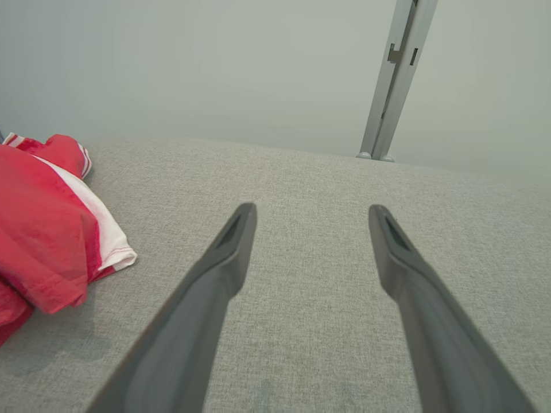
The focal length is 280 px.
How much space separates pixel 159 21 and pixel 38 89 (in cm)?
35.5

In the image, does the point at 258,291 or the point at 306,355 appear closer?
the point at 306,355

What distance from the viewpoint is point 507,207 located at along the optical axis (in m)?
0.326

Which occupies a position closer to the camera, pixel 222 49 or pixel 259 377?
pixel 259 377

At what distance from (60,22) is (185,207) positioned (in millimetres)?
606

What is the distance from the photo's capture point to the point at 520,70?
546mm

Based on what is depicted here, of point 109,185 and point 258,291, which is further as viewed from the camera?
point 109,185

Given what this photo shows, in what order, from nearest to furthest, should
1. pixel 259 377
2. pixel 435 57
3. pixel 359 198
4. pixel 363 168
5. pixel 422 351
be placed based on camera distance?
pixel 422 351 → pixel 259 377 → pixel 359 198 → pixel 363 168 → pixel 435 57

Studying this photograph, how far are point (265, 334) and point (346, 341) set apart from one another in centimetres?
5.7

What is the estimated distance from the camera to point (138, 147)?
1.330 feet

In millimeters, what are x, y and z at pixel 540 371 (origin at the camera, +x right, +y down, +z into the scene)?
(188, 119, 176)

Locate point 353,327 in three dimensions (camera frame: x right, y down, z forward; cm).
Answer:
(5.7, 8.8, 20.1)

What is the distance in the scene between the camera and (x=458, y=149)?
26.46 inches

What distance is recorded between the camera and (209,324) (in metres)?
0.070

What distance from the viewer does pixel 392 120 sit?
25.58 inches

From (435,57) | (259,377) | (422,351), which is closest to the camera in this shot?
(422,351)

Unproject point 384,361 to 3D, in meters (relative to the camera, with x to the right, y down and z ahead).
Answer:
(0.074, 0.105, 0.184)

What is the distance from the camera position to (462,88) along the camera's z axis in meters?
0.583

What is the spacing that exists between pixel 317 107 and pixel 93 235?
0.541 meters

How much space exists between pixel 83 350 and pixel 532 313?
13.23 inches

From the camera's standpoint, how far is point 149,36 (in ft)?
1.943

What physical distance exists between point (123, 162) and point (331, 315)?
311 mm

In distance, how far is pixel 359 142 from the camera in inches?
27.16
